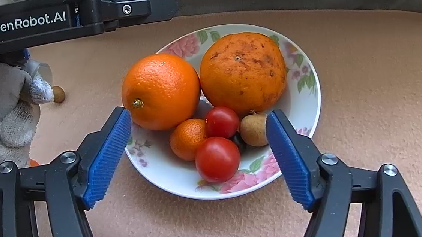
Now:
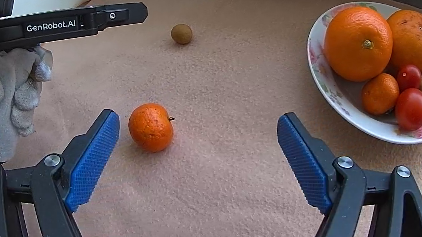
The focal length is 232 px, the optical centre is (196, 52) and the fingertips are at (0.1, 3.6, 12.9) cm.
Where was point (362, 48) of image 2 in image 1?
[135, 108]
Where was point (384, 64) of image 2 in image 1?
[184, 111]
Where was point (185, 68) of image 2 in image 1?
[57, 125]
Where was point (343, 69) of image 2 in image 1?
[140, 123]
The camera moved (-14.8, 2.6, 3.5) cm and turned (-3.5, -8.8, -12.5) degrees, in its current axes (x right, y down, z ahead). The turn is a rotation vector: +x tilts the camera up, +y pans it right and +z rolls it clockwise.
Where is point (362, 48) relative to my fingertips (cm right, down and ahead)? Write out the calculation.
In image 1: (135, 108)
Lens distortion: too large to triangulate
Depth: about 13.7 cm
Right of the camera: about 12.1 cm
Down from the camera: about -0.3 cm
From the fingertips = (right, down, depth) - fingertips = (12.1, -0.3, 13.7) - (0.1, 3.6, 12.9) = (12.0, -3.9, 0.8) cm
If I closed now, would that point be between the fingertips? no
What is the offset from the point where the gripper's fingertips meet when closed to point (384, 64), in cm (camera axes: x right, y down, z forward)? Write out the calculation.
In image 1: (184, 111)
Lens distortion: too large to triangulate
Depth: about 13.7 cm
Right of the camera: about 14.7 cm
Down from the camera: about 0.9 cm
From the fingertips = (right, down, depth) - fingertips = (14.7, 0.9, 13.7) - (0.1, 3.6, 12.9) = (14.6, -2.7, 0.8) cm
If I closed now, would that point be between the fingertips? no
